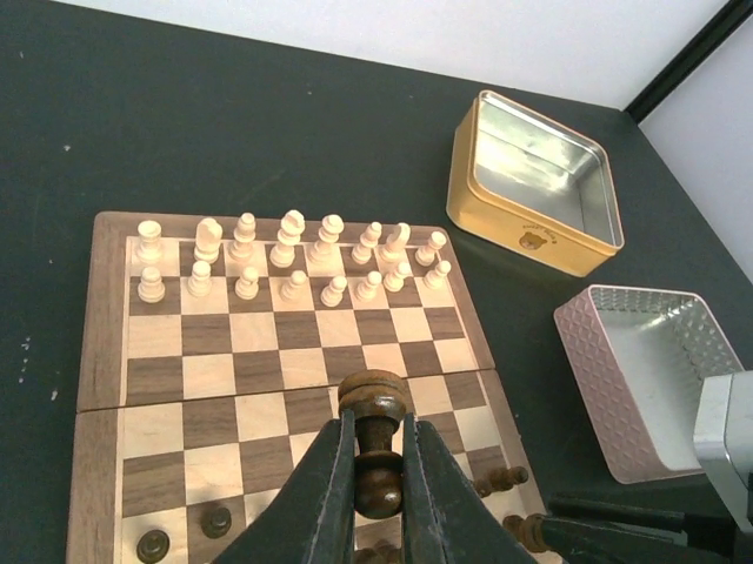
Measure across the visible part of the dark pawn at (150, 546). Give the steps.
Actual size: about 1.5 cm
Endpoints: (137, 546), (168, 546)
Size in the image = 168 - 137 = 31 px
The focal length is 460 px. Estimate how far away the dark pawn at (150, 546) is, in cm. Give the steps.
Distance from the camera = focal length * actual size / size in the image = 460 * 1.5 / 31 = 22.3 cm
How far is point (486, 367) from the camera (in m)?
0.371
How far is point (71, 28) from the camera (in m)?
0.432
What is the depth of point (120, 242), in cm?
31.3
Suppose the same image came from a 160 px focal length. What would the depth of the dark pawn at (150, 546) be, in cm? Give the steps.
Distance from the camera = focal length * actual size / size in the image = 160 * 1.5 / 31 = 7.7 cm
